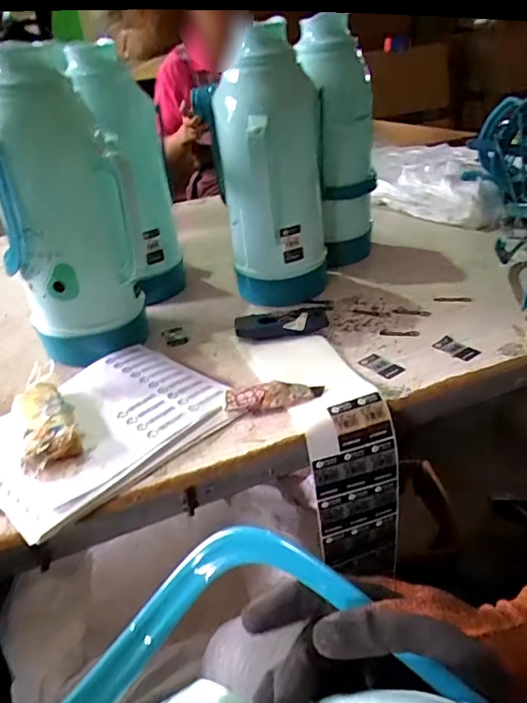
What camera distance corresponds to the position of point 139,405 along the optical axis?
0.588 metres

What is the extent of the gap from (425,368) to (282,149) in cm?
40.4

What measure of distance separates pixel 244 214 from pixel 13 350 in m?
0.409

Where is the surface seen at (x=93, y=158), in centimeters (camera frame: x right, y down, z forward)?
(-19.8, -22.6, 58.2)

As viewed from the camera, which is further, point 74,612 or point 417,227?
point 417,227

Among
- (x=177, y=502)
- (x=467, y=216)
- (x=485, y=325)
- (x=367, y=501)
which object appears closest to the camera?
(x=177, y=502)

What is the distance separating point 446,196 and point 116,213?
729 mm

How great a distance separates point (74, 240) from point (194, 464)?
31.7 centimetres

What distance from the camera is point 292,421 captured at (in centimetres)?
56.1

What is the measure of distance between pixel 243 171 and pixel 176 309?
0.264 m

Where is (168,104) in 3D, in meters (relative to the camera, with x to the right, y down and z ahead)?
(-0.342, -0.888, 1.790)

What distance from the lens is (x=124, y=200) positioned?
62.7cm

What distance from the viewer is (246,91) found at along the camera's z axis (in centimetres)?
70.3

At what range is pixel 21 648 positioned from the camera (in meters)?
0.507

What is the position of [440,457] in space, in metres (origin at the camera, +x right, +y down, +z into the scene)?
(0.473, 0.283, 1.330)

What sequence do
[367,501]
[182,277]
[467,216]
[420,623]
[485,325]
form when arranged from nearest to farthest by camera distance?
[420,623]
[367,501]
[485,325]
[182,277]
[467,216]

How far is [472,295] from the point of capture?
30.91 inches

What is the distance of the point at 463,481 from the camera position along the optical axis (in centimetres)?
134.4

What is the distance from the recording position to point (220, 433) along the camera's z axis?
56.0 cm

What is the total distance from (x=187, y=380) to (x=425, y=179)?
82.7 cm

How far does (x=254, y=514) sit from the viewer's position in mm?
696

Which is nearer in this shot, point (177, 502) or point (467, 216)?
point (177, 502)

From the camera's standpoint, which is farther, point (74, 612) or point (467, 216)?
point (467, 216)
